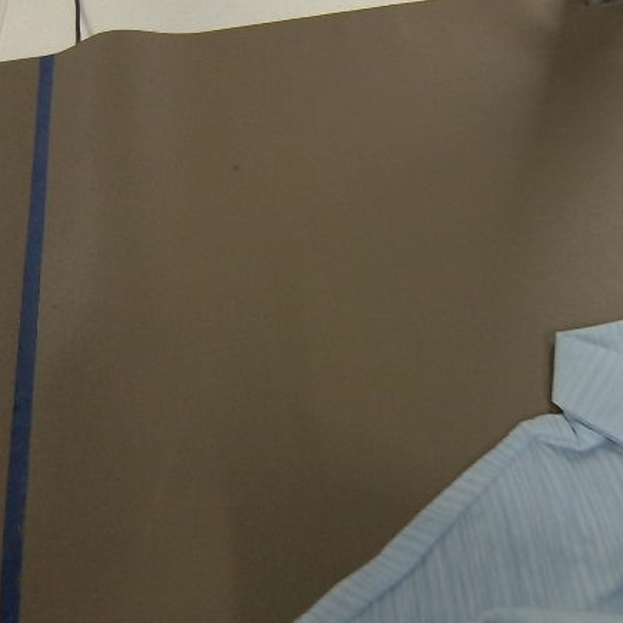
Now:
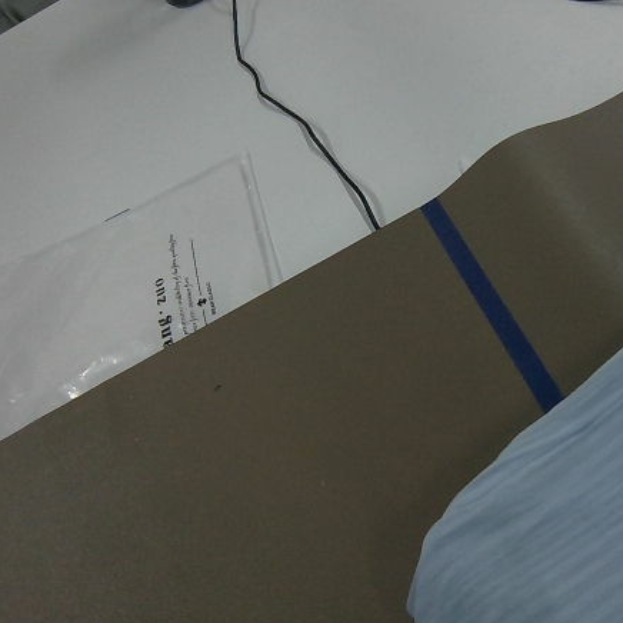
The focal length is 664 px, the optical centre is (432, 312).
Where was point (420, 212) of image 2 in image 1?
[38, 61]
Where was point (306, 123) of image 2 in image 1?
out of view
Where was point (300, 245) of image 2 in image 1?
[20, 57]
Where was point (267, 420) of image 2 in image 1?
out of view
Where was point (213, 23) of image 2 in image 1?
out of view
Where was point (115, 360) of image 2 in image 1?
out of view
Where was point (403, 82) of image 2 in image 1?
out of view
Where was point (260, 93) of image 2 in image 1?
out of view
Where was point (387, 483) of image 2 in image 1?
out of view
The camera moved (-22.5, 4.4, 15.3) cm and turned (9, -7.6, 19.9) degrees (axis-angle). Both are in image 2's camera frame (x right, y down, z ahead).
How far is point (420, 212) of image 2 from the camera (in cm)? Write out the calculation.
Same point in image 1: (38, 61)
Lens distortion: small
Corrected for the turn = (38, 61) rotated by (-9, 7.6, -19.9) degrees = (119, 304)
Parallax in x = 119 - 420 = -301 px
Pixels from centre = 119 - 432 = -313 px
Depth = (focal length * move right - pixels from centre * move ahead) / parallax = (664 * (-22.5) - (-313) * 15.3) / (-301) = (-14940 - (-4788.9)) / (-301) = -10151.1 / (-301) = 33.7 cm
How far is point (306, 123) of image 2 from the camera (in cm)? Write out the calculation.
Same point in image 1: out of view, so can't triangulate
Depth by eye ≈ 56.5 cm
